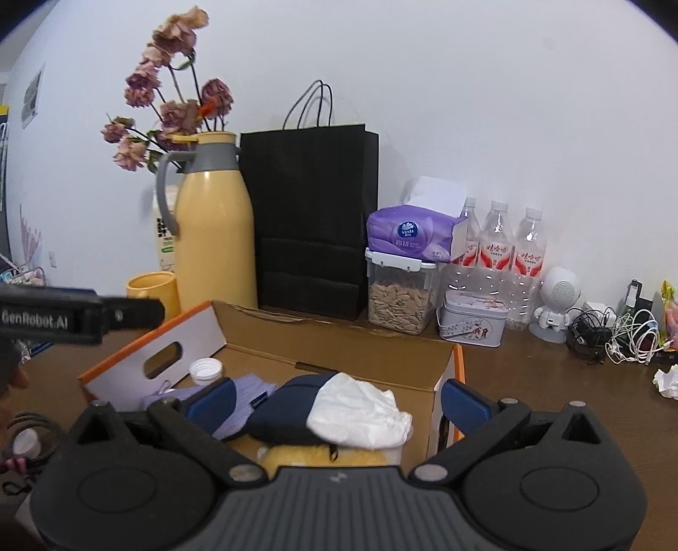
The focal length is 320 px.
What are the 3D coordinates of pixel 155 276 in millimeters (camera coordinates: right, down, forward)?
(-340, -53, 508)

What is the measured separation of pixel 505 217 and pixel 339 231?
0.967 ft

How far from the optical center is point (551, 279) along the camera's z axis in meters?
0.466

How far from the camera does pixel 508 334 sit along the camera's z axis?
0.502 metres

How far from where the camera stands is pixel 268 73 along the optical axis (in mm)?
536

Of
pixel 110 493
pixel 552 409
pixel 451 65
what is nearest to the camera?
pixel 110 493

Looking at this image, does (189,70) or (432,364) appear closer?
(432,364)

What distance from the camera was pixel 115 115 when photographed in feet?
2.280

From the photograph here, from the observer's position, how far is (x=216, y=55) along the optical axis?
0.545 m

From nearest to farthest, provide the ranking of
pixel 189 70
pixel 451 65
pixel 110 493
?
1. pixel 110 493
2. pixel 451 65
3. pixel 189 70

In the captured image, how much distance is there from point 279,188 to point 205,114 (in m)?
0.188

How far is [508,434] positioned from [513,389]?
35.1cm

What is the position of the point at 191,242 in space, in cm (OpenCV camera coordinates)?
(-22.0, -9.4, 42.6)

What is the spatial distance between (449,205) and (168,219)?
1.393 ft

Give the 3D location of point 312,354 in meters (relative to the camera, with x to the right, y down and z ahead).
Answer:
(-0.034, 0.060, 0.389)

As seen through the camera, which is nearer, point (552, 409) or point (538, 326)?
point (552, 409)

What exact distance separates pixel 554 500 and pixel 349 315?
0.500 m

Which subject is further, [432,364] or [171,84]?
[171,84]

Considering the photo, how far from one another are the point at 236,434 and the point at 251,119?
0.623 m

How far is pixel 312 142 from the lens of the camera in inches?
18.38

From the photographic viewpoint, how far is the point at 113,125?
18.74 inches

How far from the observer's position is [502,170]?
1.562 ft

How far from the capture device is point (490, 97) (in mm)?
432
